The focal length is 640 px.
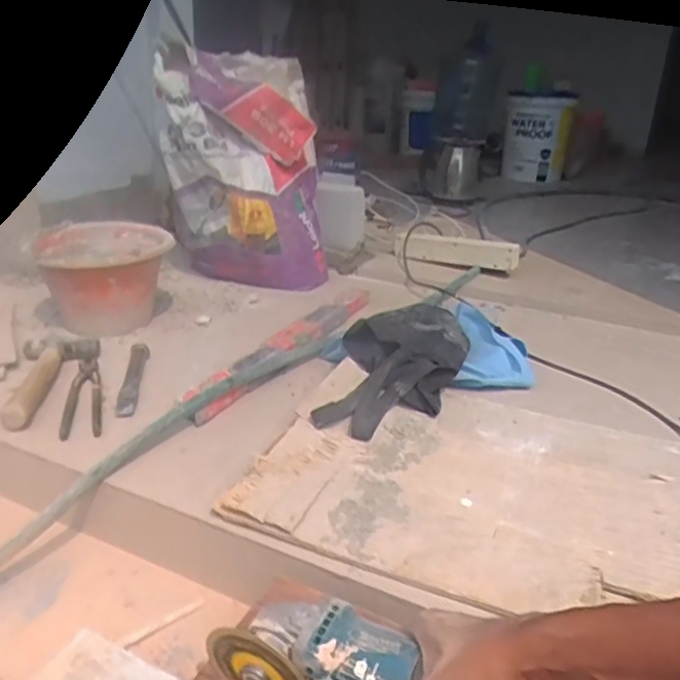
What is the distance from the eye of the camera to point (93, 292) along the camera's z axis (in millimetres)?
1133

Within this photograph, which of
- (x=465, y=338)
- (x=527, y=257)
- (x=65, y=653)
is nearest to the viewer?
(x=65, y=653)

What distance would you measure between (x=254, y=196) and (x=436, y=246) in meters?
0.500

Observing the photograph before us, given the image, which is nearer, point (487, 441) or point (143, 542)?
point (143, 542)

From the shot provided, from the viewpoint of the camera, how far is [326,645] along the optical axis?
19.81 inches

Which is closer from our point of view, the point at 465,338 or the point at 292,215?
the point at 465,338

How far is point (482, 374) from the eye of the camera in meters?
1.001

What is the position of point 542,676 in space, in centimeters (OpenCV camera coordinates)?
(13.8, 22.8, 43.4)

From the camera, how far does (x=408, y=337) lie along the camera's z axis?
0.981 meters

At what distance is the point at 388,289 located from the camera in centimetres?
145.1

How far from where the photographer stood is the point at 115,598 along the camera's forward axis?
73.8cm

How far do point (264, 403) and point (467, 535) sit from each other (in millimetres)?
386

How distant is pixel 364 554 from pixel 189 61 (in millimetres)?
1044

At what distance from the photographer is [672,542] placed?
27.16 inches

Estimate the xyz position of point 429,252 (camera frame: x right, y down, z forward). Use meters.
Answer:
(0.224, -0.219, 1.598)

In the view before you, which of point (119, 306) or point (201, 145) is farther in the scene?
point (201, 145)

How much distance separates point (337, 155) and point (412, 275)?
130.9 cm

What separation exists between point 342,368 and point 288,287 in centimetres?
51.3

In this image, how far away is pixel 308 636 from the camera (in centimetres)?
51.9

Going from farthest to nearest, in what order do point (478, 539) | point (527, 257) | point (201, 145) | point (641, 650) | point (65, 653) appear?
point (527, 257) > point (201, 145) > point (478, 539) > point (65, 653) > point (641, 650)

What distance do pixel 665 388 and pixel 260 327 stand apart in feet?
2.362

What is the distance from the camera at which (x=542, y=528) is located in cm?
70.4

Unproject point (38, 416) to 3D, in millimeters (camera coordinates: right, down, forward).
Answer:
(-417, 106, 885)
